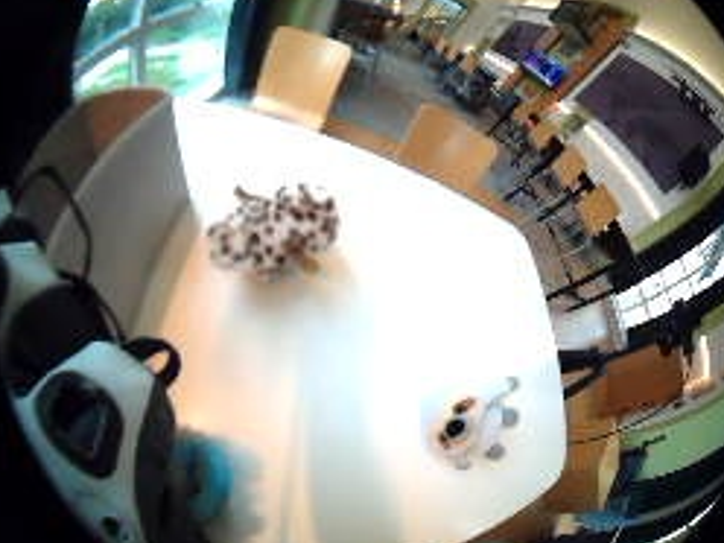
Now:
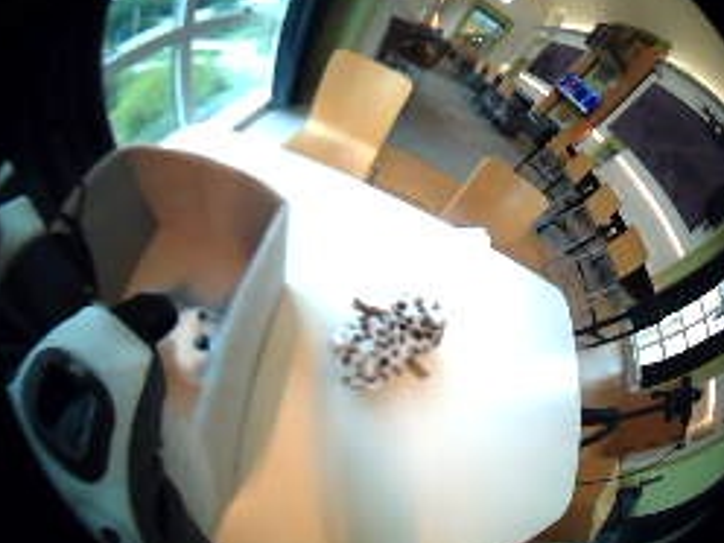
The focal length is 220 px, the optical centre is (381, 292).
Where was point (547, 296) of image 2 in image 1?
[499, 226]
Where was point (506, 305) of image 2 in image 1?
[443, 225]
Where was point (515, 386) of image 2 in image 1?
[463, 310]
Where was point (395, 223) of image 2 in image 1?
[307, 148]
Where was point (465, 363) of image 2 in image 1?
[389, 275]
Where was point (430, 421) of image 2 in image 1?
[343, 337]
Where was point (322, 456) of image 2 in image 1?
[207, 368]
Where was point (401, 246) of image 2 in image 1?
[311, 166]
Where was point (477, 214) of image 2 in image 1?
[424, 165]
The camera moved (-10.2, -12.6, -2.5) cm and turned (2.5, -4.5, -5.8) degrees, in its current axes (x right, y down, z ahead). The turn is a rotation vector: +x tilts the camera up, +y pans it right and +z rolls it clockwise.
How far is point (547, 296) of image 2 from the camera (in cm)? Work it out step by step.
In image 1: (499, 226)
Lens distortion: too large to triangulate
Depth ≈ 52.6 cm
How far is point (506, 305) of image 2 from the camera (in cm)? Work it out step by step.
In image 1: (443, 225)
Lens distortion: too large to triangulate
Depth ≈ 43.3 cm
